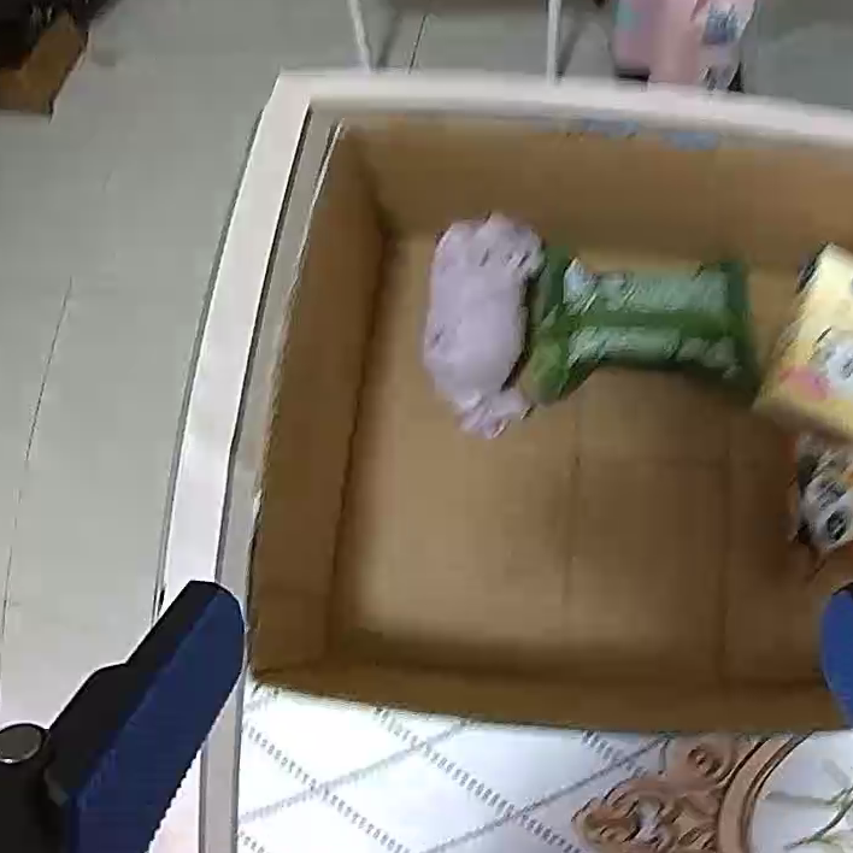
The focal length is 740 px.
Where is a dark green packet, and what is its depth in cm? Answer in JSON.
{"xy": [687, 323], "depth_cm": 37.7}
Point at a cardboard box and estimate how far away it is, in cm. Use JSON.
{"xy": [599, 568], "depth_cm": 37.9}
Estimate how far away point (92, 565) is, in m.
1.09
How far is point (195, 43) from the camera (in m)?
1.41
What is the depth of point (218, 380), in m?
0.42
